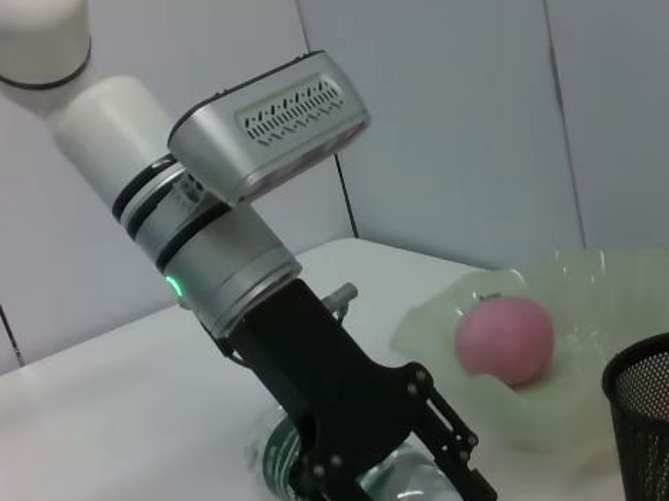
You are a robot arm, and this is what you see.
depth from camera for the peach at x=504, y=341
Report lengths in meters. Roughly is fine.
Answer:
0.57 meters
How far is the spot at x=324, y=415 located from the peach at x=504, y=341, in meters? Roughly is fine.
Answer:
0.22 meters
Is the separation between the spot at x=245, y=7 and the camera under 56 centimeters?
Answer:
No
